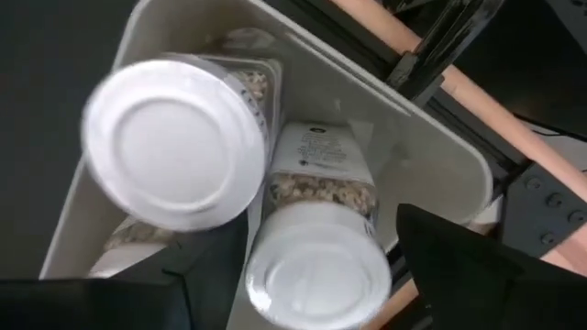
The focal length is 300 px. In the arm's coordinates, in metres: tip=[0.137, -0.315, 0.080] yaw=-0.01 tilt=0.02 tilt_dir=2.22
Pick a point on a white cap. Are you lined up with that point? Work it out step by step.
White cap: at (174, 143)
Going straight down, the gripper lands at: (323, 216)
Offset right in the picture ~ -0.041 m
Offset up in the picture ~ 0.034 m
Picture right, in the arm's axes = (cos(yaw), sin(yaw)) = (cos(-0.01), sin(-0.01)) = (1.000, -0.010)
Picture up, in the arm's axes = (-sin(yaw), cos(yaw)) = (0.010, 1.000)
Move = offset right * picture right + offset up * picture up = -0.041 * (1.000, -0.010) + 0.034 * (0.010, 1.000) = (-0.041, 0.034) m
Goal = tip + move = (0.137, -0.315) + (-0.041, 0.034) = (0.096, -0.281) m
Distance to move = sqrt((-0.041)**2 + 0.034**2) = 0.053 m
Lined up (within 0.02 m)? 0.053 >= 0.02, so no
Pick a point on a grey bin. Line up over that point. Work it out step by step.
Grey bin: at (361, 100)
Going straight down, the gripper lands at: (323, 216)
Offset right in the picture ~ 0.026 m
Offset up in the picture ~ 0.033 m
Picture right, in the arm's axes = (cos(yaw), sin(yaw)) = (cos(-0.01), sin(-0.01)) = (1.000, -0.010)
Picture up, in the arm's axes = (-sin(yaw), cos(yaw)) = (0.010, 1.000)
Move = offset right * picture right + offset up * picture up = 0.026 * (1.000, -0.010) + 0.033 * (0.010, 1.000) = (0.026, 0.033) m
Goal = tip + move = (0.137, -0.315) + (0.026, 0.033) = (0.163, -0.282) m
Distance to move = sqrt(0.026**2 + 0.033**2) = 0.042 m
Lined up before the move (within 0.02 m)? 0.042 >= 0.02, so no
